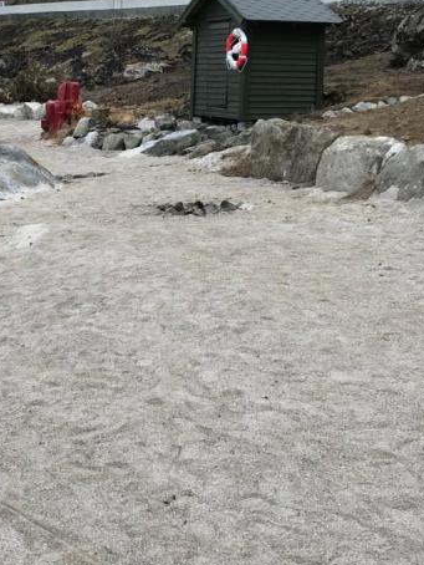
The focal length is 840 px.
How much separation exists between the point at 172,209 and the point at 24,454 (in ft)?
18.8

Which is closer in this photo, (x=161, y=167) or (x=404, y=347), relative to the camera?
(x=404, y=347)

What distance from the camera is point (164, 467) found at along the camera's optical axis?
4.11m

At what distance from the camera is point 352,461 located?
4.13m

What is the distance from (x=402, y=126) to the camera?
11.5m

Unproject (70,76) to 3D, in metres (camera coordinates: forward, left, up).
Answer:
(28.72, 4.98, 7.24)

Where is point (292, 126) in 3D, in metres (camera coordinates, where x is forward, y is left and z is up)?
(11.71, -1.12, 2.19)

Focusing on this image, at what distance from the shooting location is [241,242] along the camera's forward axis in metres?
8.23

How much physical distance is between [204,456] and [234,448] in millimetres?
161

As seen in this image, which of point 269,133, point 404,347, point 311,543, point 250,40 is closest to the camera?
point 311,543

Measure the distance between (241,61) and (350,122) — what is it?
11.7 ft

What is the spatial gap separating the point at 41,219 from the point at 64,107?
873 cm

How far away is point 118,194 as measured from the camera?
1089 centimetres

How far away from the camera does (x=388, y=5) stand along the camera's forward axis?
25238 mm

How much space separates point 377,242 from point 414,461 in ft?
13.3

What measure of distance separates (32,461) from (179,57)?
2372cm

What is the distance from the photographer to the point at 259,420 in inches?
179

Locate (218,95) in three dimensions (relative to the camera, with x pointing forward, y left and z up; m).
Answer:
(16.34, -0.12, 3.69)

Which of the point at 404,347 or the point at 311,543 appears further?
the point at 404,347

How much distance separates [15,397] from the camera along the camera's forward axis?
16.3 ft

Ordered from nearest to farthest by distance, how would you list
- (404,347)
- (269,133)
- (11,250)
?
(404,347), (11,250), (269,133)

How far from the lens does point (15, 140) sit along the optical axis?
689 inches
